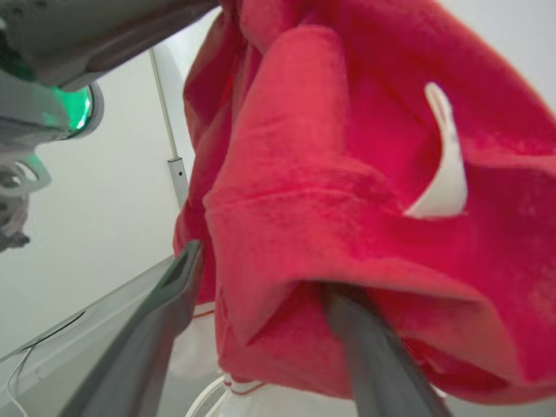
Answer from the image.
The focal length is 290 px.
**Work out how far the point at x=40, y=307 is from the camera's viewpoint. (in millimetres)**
579 mm

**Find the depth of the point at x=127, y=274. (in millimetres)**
749 mm

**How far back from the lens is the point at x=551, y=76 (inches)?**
16.6 in

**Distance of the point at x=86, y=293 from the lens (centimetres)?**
66.3 cm

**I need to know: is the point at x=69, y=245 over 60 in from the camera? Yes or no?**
No

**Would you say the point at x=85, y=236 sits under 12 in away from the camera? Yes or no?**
No

